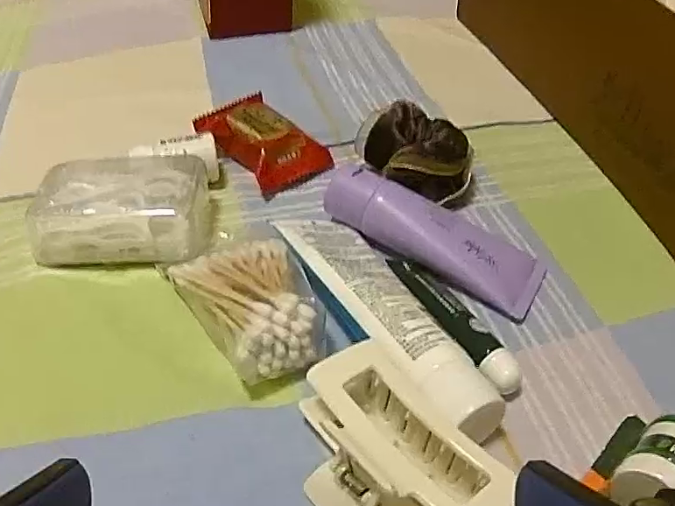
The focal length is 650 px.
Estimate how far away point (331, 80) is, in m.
0.437
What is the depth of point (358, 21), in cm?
50.8
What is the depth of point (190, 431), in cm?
24.6
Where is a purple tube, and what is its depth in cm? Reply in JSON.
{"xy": [432, 232], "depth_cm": 29.8}
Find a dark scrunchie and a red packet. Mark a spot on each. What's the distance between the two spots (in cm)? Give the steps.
Dark scrunchie: at (418, 149), depth ≈ 32.4 cm
Red packet: at (261, 144), depth ≈ 34.3 cm
Gap in the image plane ≈ 8.2 cm
Depth gap = 34.3 − 32.4 = 1.9 cm
Straight-line distance = √(gap in the image plane² + depth gap²) = √(8.2² + 1.9²) = 8.4 cm
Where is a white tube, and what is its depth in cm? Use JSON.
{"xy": [388, 311], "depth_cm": 25.5}
